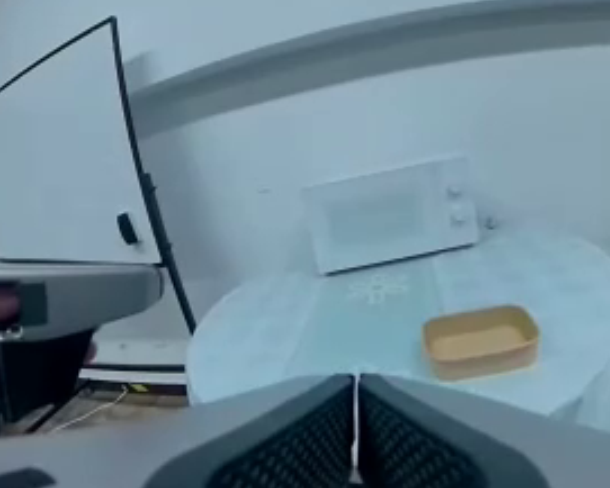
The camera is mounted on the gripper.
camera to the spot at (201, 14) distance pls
Around 42.0 inches
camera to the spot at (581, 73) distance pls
Around 35.5 inches
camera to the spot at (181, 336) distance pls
Around 65.0 inches
